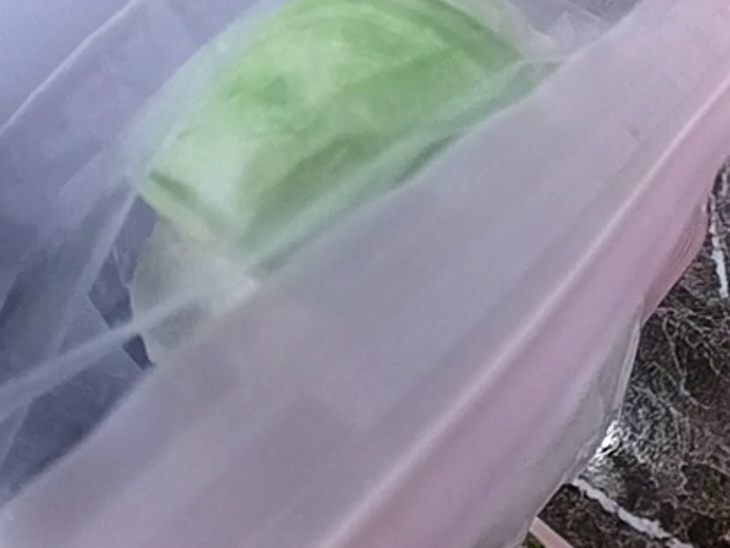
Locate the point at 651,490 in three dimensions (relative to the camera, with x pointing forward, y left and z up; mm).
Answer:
(244, -132, -99)

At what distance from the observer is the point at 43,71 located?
441mm

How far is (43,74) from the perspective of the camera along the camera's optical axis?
442 mm

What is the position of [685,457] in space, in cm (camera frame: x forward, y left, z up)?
(24.4, -14.8, -8.4)

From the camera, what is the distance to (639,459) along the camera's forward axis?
256 mm

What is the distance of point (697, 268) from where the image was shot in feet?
0.963

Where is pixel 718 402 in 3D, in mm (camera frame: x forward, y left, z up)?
(249, -168, -60)

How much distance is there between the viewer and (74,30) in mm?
439

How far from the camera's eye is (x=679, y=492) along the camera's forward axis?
0.775 ft

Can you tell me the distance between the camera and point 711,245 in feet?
0.971

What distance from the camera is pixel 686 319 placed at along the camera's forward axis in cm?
28.2

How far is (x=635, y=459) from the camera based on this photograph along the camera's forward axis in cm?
25.7
